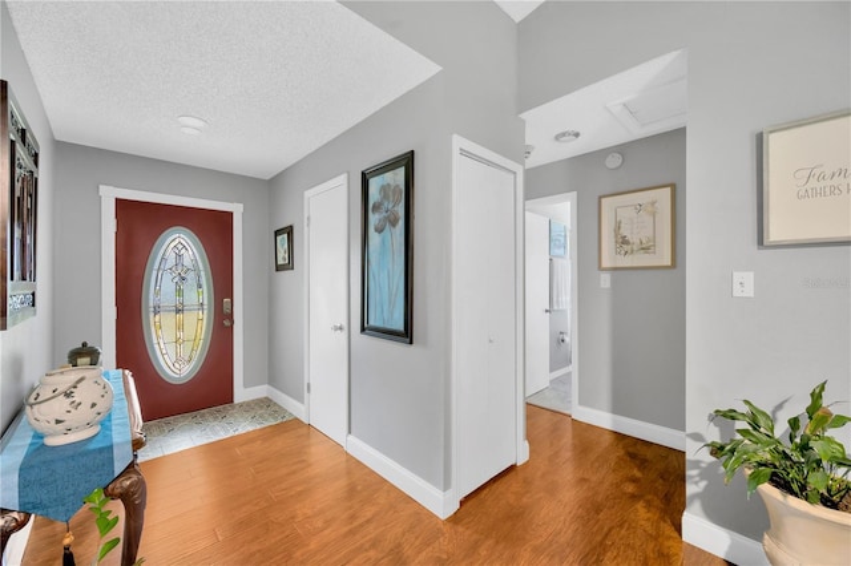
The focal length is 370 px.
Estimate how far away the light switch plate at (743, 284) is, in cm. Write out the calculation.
Edge pixels: (743, 271), (743, 297)
True size ≈ 11.9 cm
Size in pixels = 297 - 271 = 26 px
Depth = focal length * true size / size in pixels = 370 * 11.9 / 26 = 169.3 cm
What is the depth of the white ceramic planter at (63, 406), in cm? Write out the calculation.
Edge pixels: (24, 407), (111, 407)
True size ≈ 31.4 cm
Size in pixels = 111 - 24 = 87 px
Depth = focal length * true size / size in pixels = 370 * 31.4 / 87 = 133.5 cm
